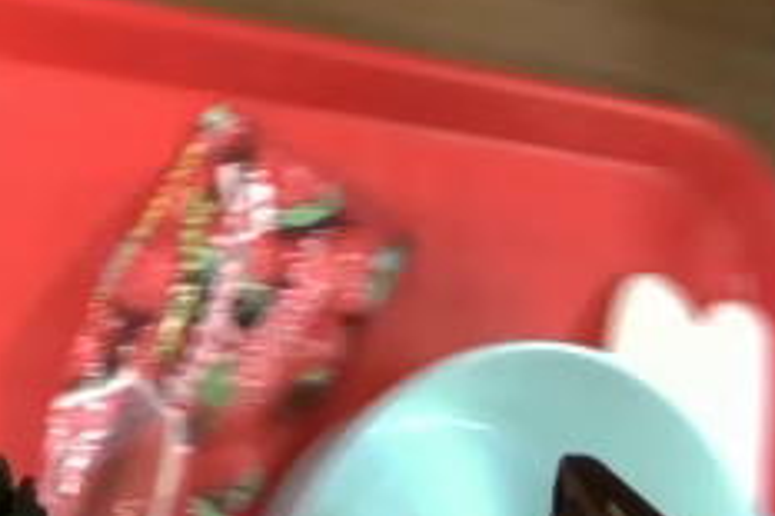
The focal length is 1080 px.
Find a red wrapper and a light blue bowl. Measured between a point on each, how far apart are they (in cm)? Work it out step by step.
Red wrapper: pixel (251, 271), depth ≈ 24.1 cm
Light blue bowl: pixel (420, 487), depth ≈ 23.3 cm
Difference across the image ≈ 5.9 cm
Depth difference = 24.1 − 23.3 = 0.8 cm
Distance = √(difference across the image² + depth difference²) = √(5.9² + 0.8²) = 6.0 cm
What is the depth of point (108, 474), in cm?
22.1
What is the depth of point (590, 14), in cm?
31.1
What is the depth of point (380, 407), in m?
0.197
